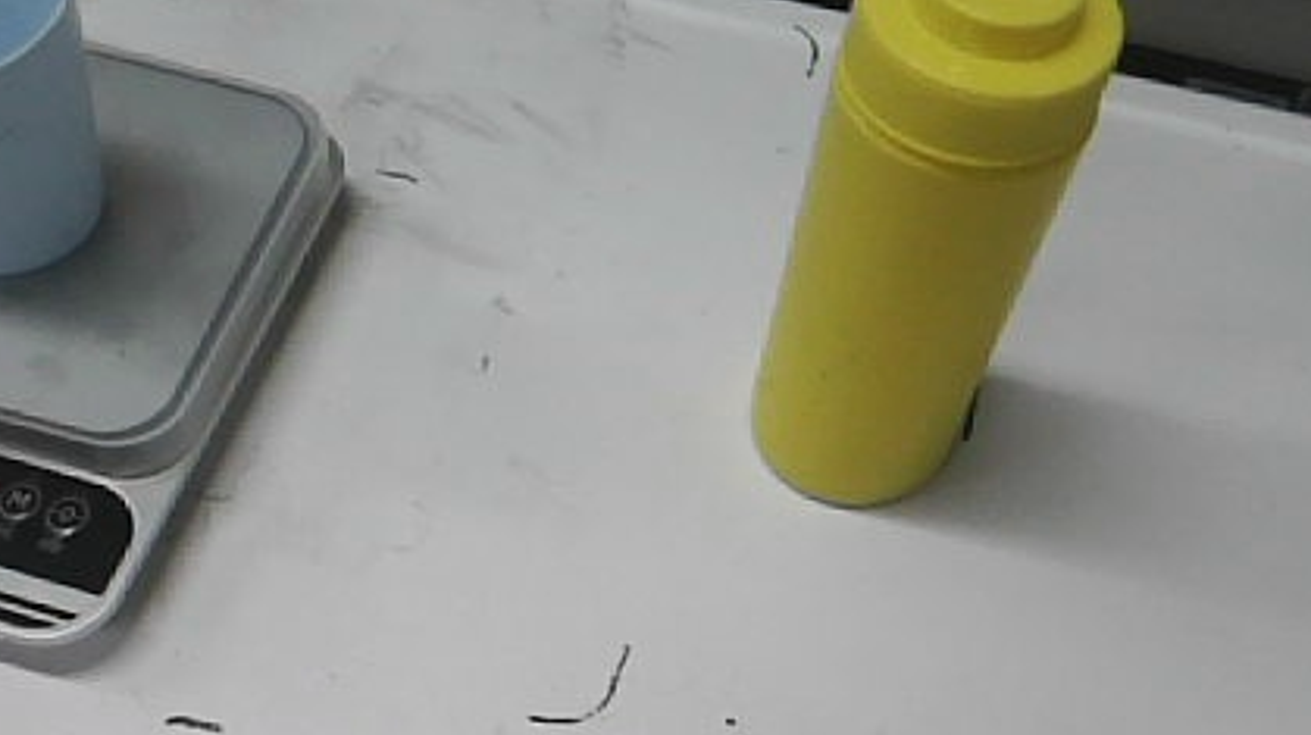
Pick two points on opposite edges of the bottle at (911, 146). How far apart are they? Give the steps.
True size ≈ 5.9 cm
Endpoints: (822, 122), (1066, 189)
Size in pixels = √((1066 - 822)² + (189 - 122)²) = 253 px
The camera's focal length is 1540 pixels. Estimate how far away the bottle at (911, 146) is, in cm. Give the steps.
Distance = focal length × true size / size in pixels = 1540 × 5.9 / 253 = 35.9 cm
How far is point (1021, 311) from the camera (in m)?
0.519
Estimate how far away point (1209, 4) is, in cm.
55.7
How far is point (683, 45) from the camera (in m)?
0.578
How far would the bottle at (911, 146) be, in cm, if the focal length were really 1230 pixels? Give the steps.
Distance = focal length × true size / size in pixels = 1230 × 5.9 / 253 = 28.7 cm
